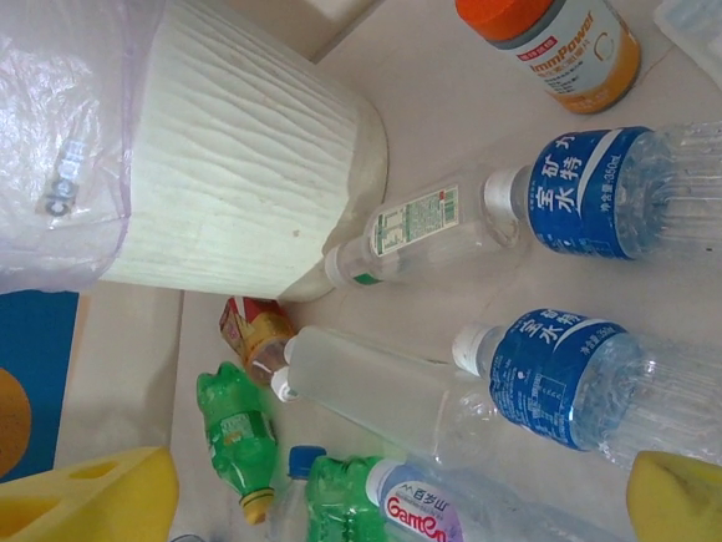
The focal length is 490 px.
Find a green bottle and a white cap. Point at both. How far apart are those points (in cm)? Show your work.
Green bottle: at (242, 442), depth ≈ 45.5 cm
White cap: at (471, 335), depth ≈ 28.3 cm
Difference across the image ≈ 21.9 cm
Depth difference = 45.5 - 28.3 = 17.2 cm
Straight-line distance = sqrt(difference across the image^2 + depth difference^2) = sqrt(21.9^2 + 17.2^2) = 27.8 cm
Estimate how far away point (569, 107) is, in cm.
29.7
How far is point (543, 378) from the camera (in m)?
0.22
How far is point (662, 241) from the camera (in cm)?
21.1
